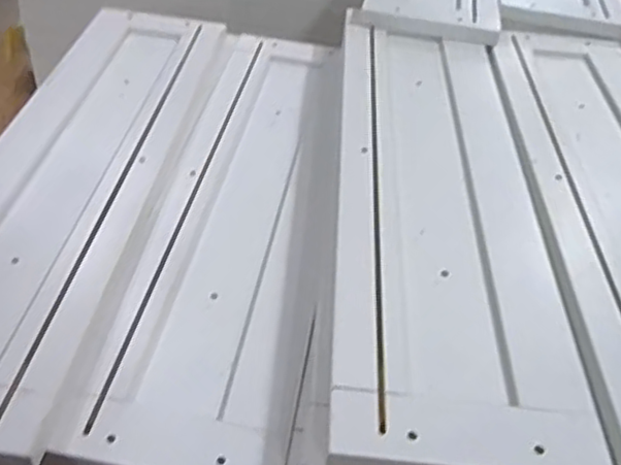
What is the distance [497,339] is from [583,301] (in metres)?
0.068

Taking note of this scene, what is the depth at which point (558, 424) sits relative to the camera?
0.360 m

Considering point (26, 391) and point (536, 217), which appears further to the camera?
point (536, 217)

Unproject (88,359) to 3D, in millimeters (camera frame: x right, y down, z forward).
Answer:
(-138, 79, 409)

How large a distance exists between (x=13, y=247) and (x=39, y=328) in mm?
84

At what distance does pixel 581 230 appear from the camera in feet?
1.599

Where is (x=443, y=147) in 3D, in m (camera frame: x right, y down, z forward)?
(0.106, -0.067, 0.553)

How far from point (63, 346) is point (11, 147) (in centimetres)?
21.9

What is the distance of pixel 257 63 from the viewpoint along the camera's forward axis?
28.59 inches

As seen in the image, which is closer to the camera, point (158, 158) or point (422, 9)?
point (158, 158)

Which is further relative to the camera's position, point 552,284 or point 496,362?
point 552,284

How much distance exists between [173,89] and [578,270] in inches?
15.47

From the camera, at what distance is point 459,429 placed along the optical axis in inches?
13.77

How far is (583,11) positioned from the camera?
0.755 metres

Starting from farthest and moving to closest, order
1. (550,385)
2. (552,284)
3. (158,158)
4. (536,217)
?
(158,158) > (536,217) > (552,284) > (550,385)

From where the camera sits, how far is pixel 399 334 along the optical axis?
395 mm

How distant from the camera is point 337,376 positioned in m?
0.367

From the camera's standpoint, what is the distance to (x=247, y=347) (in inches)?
17.23

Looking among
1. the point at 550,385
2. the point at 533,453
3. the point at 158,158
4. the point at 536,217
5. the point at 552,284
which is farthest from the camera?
the point at 158,158

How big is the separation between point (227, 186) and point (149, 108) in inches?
4.43

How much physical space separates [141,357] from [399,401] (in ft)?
0.552

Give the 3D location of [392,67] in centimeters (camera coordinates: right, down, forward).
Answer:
(7.7, -15.6, 65.4)

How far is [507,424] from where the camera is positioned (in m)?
0.357
